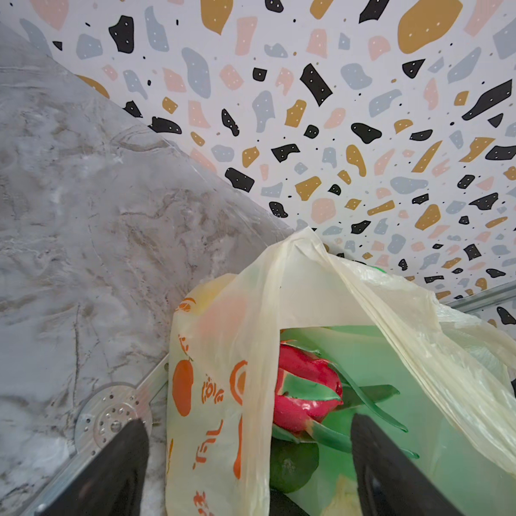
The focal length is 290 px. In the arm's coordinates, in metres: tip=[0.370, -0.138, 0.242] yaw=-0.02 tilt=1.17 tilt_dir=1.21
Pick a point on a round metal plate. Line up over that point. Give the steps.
Round metal plate: at (115, 405)
Spot straight below the gripper: (81, 465)
Error right in the image ≈ 0.015 m
Error up in the image ≈ 0.045 m
Image right, in the arm's axes = (cos(yaw), sin(yaw)) = (cos(-0.02), sin(-0.02)) = (1.000, -0.020)
Image up, in the arm's axes = (-sin(yaw), cos(yaw)) = (0.020, 1.000)
Move = error right × image right + error up × image up = 0.015 × (1.000, -0.020) + 0.045 × (0.020, 1.000) = (0.016, 0.045) m
Goal = tip + move = (0.370, -0.138) + (0.016, 0.045) = (0.386, -0.093) m
Distance to move = √(0.016² + 0.045²) = 0.048 m
Lined up already (within 0.02 m)? 0.048 ≥ 0.02, so no
